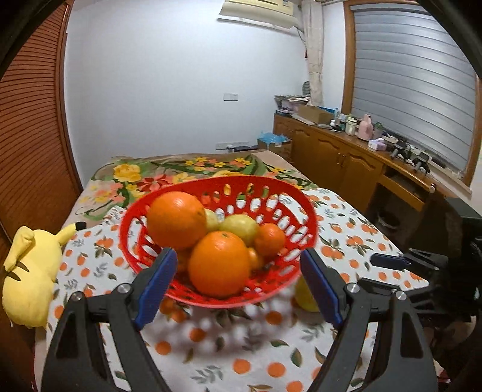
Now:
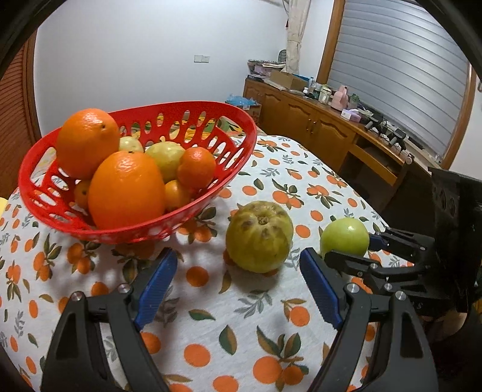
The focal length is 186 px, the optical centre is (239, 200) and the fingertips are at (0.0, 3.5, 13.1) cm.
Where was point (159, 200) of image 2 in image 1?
[248, 270]
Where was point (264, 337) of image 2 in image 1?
[319, 354]
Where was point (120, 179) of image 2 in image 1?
[222, 259]
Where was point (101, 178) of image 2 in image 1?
[204, 257]
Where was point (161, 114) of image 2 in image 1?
[227, 185]
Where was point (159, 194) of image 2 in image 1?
[247, 266]
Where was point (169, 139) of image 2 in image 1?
[237, 208]
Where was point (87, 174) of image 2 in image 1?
[183, 248]
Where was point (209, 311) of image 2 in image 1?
[284, 339]
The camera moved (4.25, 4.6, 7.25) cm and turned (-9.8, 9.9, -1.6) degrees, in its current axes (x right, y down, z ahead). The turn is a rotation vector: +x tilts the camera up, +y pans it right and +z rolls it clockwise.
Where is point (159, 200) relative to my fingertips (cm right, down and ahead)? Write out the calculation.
In image 1: (248, 270)
Lens distortion: too large to triangulate
Estimated depth ~ 15.3 cm
Right of the camera ~ -7.1 cm
Down from the camera ~ 0.0 cm
Offset = (right, down, depth) - fingertips = (-7.1, 0.0, 15.3) - (0.0, 3.5, 13.1) = (-7.1, -3.5, 2.2) cm
Is that point where the fingertips would close? no
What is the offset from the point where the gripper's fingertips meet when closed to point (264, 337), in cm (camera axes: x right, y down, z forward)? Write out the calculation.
In image 1: (319, 354)
Lens distortion: too large to triangulate
Estimated depth ~ 12.4 cm
Right of the camera ~ 2.1 cm
Down from the camera ~ 11.6 cm
Offset = (right, down, depth) - fingertips = (2.1, 11.6, 12.4) - (0.0, 3.5, 13.1) = (2.1, 8.1, -0.7) cm
Is that point where the fingertips would close? no
